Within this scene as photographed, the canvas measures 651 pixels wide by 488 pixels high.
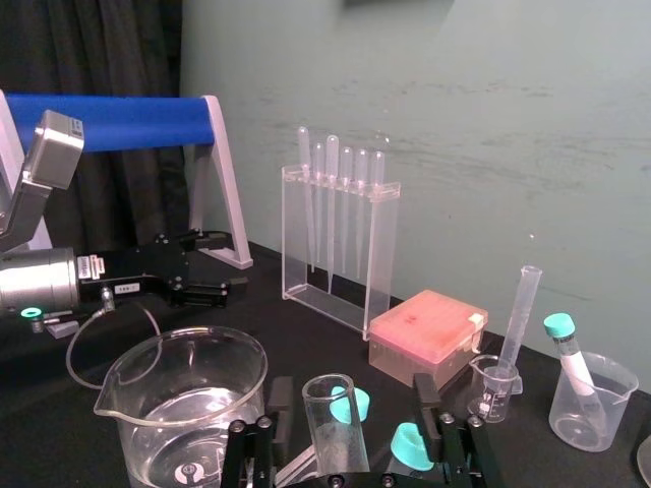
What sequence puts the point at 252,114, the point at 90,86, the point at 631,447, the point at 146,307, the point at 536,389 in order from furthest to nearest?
1. the point at 252,114
2. the point at 90,86
3. the point at 146,307
4. the point at 536,389
5. the point at 631,447

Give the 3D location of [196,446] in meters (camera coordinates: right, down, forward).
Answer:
(-0.070, 0.103, 0.208)

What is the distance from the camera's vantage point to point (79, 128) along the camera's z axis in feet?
0.941

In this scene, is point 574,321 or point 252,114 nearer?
point 574,321

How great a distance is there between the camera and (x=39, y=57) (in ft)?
2.948

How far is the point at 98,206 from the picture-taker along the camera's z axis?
964 mm

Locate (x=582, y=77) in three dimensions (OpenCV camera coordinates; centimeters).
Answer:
(37.9, -26.0, 59.5)

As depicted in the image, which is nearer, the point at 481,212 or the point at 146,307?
the point at 146,307

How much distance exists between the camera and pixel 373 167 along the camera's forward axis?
0.447 m

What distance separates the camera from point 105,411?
208 mm

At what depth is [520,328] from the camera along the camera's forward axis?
391mm

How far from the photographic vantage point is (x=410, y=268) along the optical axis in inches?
35.25

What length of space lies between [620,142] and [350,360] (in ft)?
1.674

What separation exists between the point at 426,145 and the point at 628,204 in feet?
1.157

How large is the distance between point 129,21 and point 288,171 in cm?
55.8

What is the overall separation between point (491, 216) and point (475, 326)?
1.220 feet

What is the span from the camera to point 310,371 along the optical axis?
0.432 metres
